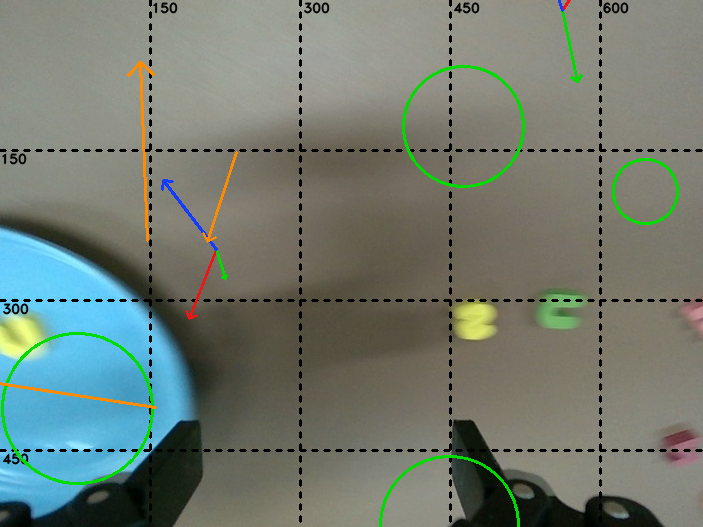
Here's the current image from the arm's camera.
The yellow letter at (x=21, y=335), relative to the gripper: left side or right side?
Left.

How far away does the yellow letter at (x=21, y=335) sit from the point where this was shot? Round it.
23 cm.

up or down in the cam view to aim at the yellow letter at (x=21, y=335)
Up.

